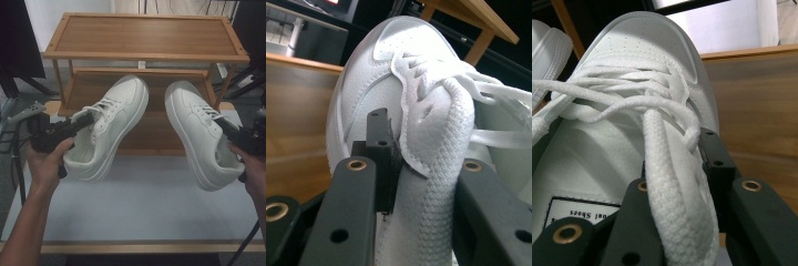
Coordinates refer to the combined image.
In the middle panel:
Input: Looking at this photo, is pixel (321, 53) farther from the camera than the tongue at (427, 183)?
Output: yes
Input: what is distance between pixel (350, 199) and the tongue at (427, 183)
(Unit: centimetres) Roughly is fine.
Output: 3 cm
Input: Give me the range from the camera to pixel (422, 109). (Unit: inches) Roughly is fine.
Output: 4 in
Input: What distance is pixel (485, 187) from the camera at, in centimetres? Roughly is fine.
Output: 7 cm
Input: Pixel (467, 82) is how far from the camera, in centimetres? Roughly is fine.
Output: 12 cm
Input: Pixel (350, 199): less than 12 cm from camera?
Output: yes
